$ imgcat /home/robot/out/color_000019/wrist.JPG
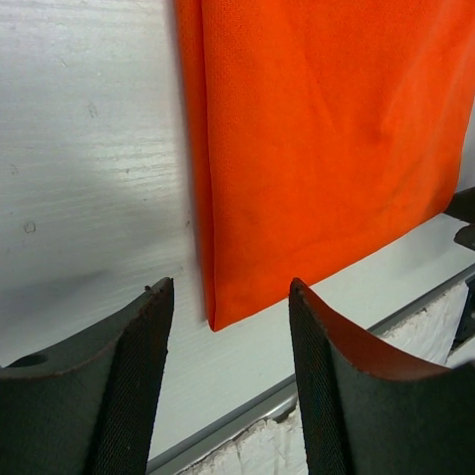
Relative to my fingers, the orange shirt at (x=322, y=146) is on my right.
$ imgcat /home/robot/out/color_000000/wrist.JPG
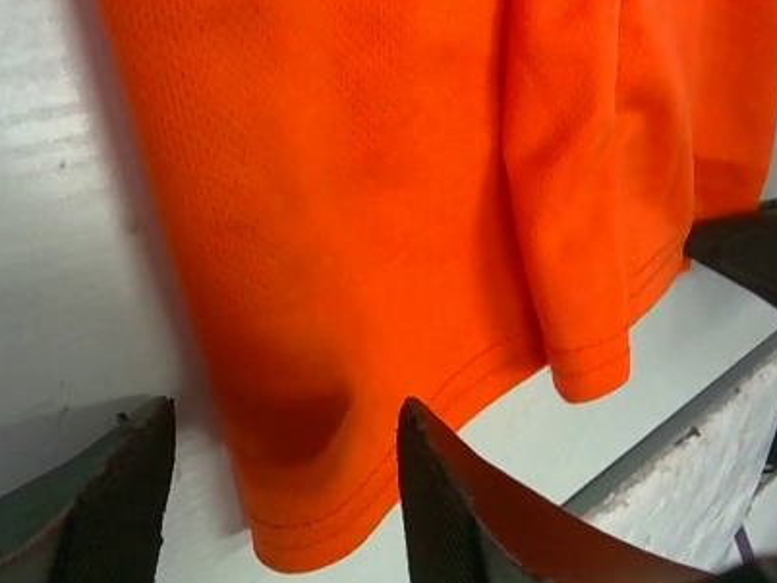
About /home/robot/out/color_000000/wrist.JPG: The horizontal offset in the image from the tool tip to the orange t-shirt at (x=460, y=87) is 0.040 m to the right.
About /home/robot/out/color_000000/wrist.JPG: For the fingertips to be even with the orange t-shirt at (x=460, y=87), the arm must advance 0.068 m.
